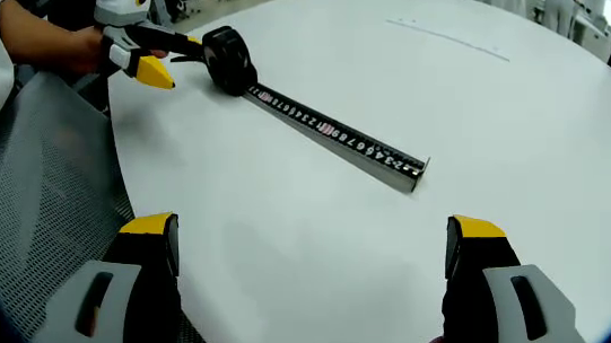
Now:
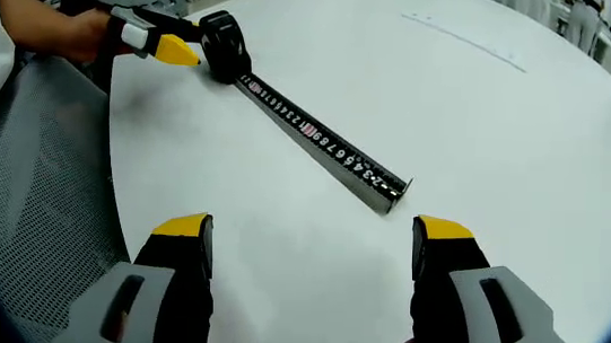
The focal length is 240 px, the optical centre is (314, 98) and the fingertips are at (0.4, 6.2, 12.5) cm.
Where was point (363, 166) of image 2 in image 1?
[383, 154]
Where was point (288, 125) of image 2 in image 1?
[306, 127]
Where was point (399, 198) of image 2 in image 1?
[420, 176]
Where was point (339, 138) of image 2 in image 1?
[356, 132]
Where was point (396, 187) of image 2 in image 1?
[417, 167]
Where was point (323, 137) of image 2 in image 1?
[341, 133]
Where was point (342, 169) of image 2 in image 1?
[365, 159]
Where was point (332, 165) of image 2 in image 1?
[354, 157]
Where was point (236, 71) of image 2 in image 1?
[244, 83]
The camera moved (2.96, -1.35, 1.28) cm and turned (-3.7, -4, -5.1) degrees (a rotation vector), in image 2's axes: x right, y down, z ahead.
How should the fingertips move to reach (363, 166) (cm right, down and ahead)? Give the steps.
In image 1: (383, 154)
Lens distortion: small
Corrected for the turn = (383, 154) rotated by (3.7, 4, 5.1) degrees = (396, 146)
Parallax in x = 396 - 363 = 33 px
Pixels from centre = 396 - 314 = 82 px
Depth = (focal length · move right - pixels from centre · move ahead) / parallax = (240 · 2.96 - 82 · 1.28) / 33 = (710.4 - 104.96) / 33 = 605.44 / 33 = 18.3 cm
Right of the camera ≈ 3.9 cm
Down from the camera ≈ 5.4 cm
From the fingertips = (right, down, depth) - fingertips = (3.9, 5.4, 18.3) - (0.4, 6.2, 12.5) = (3.5, -0.8, 5.8) cm
Between the fingers? no
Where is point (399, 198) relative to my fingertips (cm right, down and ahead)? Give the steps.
In image 1: (420, 176)
Lens distortion: too large to triangulate
Estimated depth ≈ 16.1 cm
Right of the camera ≈ 6.4 cm
Down from the camera ≈ 7.5 cm
From the fingertips = (right, down, depth) - fingertips = (6.4, 7.5, 16.1) - (0.4, 6.2, 12.5) = (6.0, 1.3, 3.6) cm
Between the fingers? no
